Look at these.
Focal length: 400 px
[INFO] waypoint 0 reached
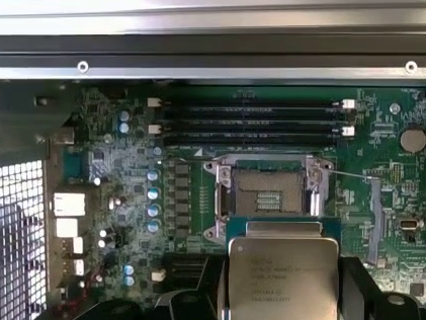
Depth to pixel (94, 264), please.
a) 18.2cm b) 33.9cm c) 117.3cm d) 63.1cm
b

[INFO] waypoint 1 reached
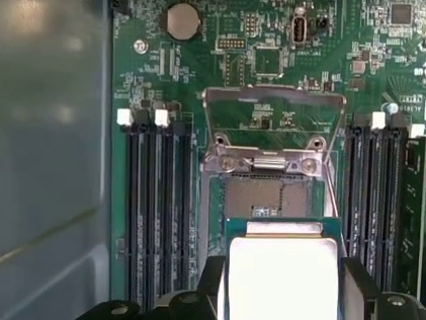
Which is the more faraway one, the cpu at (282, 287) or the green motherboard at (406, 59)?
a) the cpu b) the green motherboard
b

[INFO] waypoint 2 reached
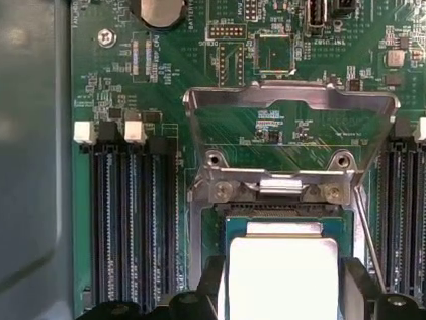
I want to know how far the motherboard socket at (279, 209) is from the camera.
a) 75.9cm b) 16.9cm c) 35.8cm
b

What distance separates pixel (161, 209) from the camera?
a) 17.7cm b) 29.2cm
a

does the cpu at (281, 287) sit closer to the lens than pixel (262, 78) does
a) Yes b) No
a

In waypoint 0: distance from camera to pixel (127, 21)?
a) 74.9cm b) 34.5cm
b

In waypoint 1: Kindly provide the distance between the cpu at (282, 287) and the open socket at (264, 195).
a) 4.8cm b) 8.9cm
b

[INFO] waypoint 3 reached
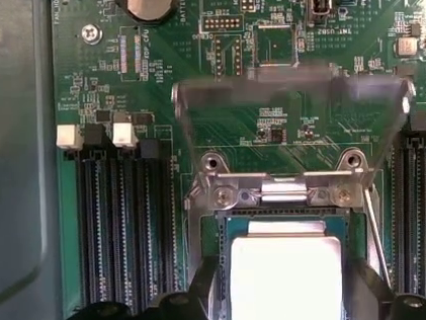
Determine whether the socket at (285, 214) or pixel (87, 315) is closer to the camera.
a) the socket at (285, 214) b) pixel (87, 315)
b

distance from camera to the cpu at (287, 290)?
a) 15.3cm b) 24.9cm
a

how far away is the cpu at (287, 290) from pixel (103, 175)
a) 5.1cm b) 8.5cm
b

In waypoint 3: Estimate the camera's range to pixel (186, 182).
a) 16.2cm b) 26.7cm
a

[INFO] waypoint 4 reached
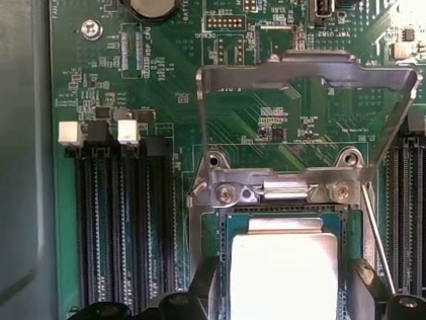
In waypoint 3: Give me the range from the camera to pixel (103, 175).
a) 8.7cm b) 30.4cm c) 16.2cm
c

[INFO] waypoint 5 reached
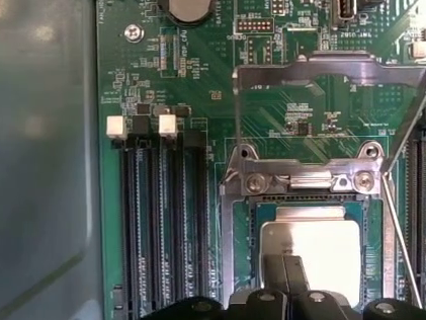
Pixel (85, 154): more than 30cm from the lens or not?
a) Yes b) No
b

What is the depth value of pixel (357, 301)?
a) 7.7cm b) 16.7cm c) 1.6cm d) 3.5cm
b

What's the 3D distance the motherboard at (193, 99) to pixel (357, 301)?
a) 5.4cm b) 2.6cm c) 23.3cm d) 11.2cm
d

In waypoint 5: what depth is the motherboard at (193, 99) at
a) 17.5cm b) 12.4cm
a

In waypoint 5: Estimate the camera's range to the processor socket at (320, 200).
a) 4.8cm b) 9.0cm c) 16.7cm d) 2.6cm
c

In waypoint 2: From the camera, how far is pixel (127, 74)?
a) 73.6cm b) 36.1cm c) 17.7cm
c

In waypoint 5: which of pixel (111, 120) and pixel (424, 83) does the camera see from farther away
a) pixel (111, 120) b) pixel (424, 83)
a

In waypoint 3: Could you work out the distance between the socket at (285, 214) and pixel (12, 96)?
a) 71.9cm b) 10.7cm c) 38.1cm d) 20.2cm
b

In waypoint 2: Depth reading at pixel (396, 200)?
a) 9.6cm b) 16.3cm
b

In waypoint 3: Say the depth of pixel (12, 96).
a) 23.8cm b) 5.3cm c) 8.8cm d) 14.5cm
d

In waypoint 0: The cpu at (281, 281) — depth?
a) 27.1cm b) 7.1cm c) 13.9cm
c

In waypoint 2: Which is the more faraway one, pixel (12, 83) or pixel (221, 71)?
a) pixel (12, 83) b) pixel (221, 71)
b

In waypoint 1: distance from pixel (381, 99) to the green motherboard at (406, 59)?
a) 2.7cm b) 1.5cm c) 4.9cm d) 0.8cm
a

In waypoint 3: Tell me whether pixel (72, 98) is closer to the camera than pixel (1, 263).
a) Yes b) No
b

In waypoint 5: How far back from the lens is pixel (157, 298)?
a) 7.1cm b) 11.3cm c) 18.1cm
c

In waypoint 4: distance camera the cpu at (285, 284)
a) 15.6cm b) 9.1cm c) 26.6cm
a

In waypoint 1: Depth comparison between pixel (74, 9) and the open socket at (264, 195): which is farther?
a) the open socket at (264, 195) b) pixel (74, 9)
a

